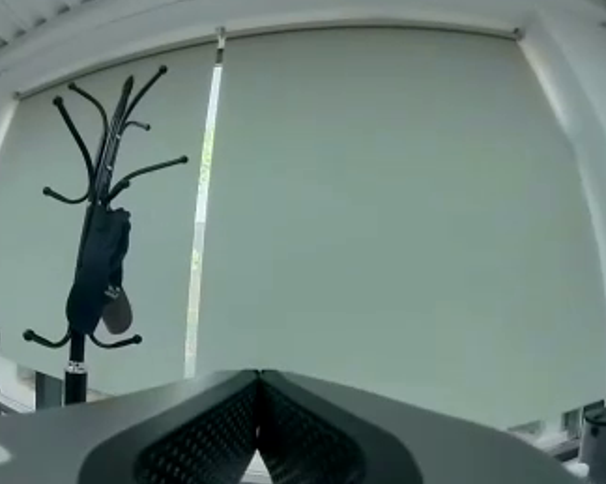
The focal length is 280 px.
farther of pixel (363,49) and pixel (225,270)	pixel (363,49)
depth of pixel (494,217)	101 cm
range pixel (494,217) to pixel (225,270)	105 cm
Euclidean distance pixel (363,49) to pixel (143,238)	137 cm
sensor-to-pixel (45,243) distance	105 cm
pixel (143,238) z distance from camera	104 cm
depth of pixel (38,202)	111 cm
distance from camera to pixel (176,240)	103 cm
